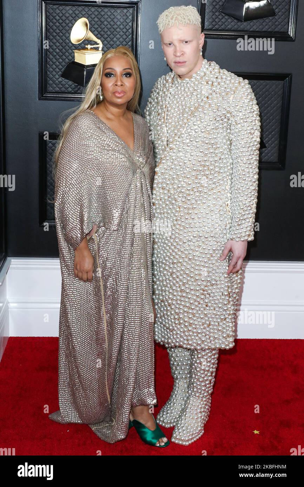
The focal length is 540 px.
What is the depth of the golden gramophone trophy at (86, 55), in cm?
283.4
